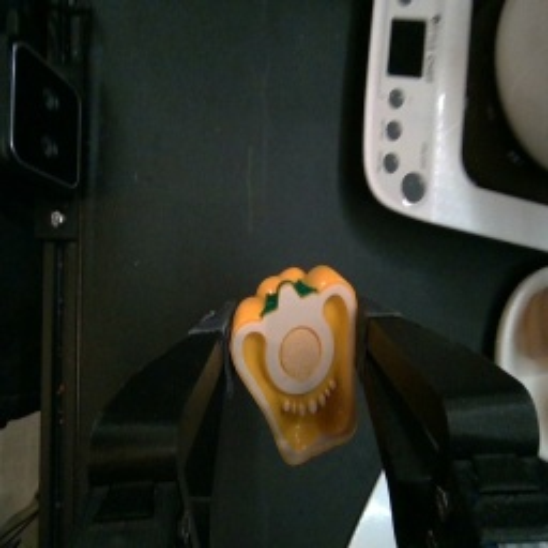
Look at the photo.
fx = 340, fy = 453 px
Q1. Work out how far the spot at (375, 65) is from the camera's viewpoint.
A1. Roughly 21.6 cm.

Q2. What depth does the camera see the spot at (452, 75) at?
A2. Roughly 21.8 cm.

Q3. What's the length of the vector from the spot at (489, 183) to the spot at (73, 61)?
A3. Roughly 28.8 cm.

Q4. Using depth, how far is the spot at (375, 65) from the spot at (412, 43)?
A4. Roughly 2.8 cm.

